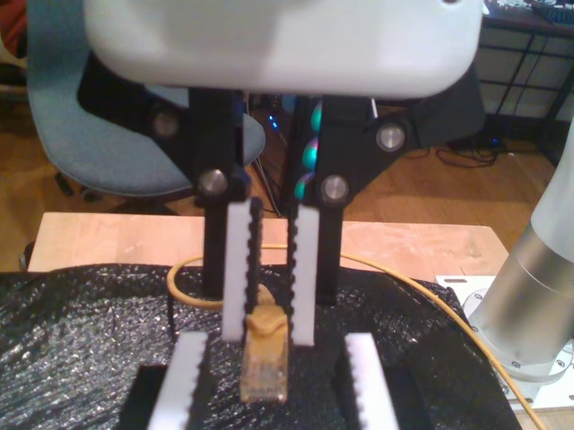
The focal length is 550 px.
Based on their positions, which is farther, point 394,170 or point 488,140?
point 488,140

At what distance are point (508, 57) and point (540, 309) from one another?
1906 mm

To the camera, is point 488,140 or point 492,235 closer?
point 492,235

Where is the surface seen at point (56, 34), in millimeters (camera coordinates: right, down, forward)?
(-515, -411, 1229)

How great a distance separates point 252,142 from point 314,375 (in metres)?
0.983

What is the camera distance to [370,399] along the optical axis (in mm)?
108

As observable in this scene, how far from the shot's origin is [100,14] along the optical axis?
10.3 cm

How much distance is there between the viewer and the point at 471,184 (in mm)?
2100

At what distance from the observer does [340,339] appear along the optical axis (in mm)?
468

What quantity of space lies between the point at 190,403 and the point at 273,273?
0.402 meters

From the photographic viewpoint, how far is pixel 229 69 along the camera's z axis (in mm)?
107

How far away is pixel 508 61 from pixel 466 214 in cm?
69.7

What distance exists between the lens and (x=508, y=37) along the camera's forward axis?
210.4 cm

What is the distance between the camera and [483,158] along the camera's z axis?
226.9 centimetres

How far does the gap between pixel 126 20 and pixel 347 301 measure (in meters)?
0.425

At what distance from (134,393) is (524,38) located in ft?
7.615

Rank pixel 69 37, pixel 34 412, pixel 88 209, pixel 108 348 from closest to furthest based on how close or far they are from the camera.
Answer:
pixel 34 412 → pixel 108 348 → pixel 69 37 → pixel 88 209

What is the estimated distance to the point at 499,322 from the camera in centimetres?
56.0

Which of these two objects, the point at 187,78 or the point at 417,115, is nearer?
the point at 187,78

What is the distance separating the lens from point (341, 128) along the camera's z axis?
0.433 ft

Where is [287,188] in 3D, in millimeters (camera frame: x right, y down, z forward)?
(-2, -96, 1713)

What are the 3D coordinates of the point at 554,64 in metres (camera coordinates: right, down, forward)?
(1.066, -0.617, 2.207)

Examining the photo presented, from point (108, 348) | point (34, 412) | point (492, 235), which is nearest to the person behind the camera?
point (34, 412)
